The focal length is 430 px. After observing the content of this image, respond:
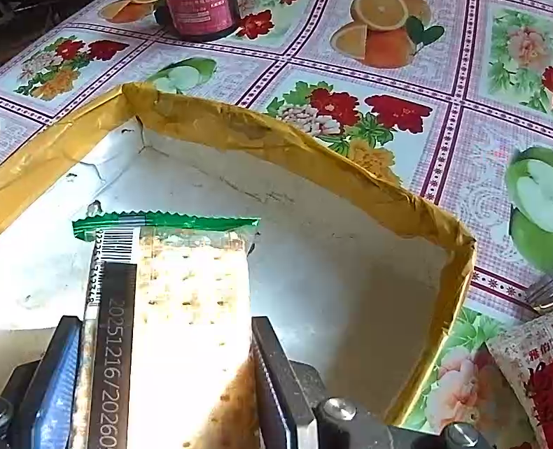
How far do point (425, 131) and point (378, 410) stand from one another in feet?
0.497

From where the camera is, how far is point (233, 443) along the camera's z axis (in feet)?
0.299

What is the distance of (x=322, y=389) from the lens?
0.300 ft

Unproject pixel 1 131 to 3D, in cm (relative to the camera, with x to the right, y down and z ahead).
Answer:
(-19.8, -7.0, 26.4)

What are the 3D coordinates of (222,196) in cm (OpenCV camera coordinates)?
(-2.5, -1.3, 20.5)

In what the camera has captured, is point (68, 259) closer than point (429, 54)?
Yes

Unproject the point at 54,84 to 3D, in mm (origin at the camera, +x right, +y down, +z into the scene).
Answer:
(-171, -113, 297)

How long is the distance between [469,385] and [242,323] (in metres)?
0.097

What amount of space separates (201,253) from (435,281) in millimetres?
90

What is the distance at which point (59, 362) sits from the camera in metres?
0.084

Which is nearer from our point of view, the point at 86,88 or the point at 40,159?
the point at 40,159

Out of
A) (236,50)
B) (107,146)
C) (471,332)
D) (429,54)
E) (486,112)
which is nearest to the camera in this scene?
(471,332)

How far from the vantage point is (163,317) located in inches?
4.16

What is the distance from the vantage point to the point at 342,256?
0.592 ft

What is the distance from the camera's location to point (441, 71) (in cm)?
26.2

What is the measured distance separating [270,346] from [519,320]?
118 millimetres

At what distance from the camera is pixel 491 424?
135 millimetres

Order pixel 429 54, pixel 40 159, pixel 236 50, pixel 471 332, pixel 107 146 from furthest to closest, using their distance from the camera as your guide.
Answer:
1. pixel 236 50
2. pixel 429 54
3. pixel 107 146
4. pixel 40 159
5. pixel 471 332

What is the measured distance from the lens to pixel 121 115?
0.675 ft

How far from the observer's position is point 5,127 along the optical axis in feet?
0.874

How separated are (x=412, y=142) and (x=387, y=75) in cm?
6.5

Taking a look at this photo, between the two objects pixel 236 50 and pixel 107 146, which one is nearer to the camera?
pixel 107 146

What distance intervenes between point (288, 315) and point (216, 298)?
0.062 metres
